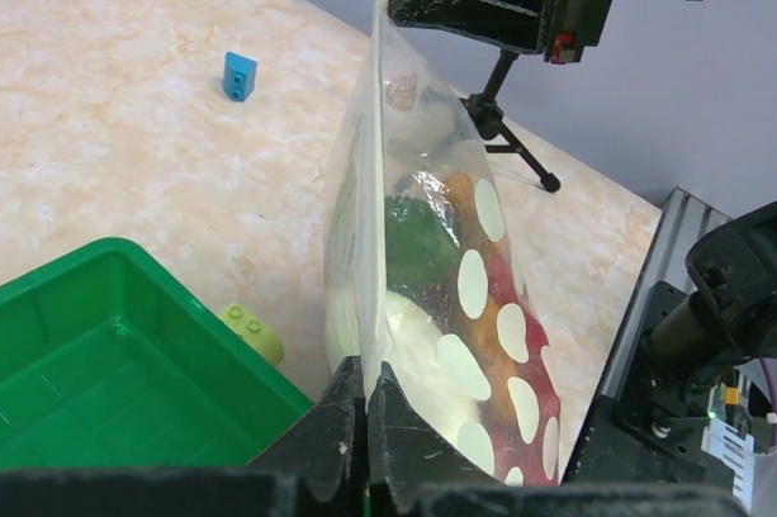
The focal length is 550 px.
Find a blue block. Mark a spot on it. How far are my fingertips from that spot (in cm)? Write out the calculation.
Where the fingertips would meet: at (365, 375), depth ≈ 14.9 cm
Blue block: at (238, 79), depth ≈ 53.5 cm
Forward = object depth - fingertip depth = 53.5 - 14.9 = 38.6 cm
Right of the fingertips ≈ -12.4 cm
Down from the fingertips ≈ -24.0 cm
Distance = √(forward² + right² + down²) = √(38.6² + (-12.4)² + (-24.0)²) = 47.1 cm
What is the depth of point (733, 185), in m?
0.659
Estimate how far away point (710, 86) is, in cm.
61.1
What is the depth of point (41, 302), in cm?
29.9
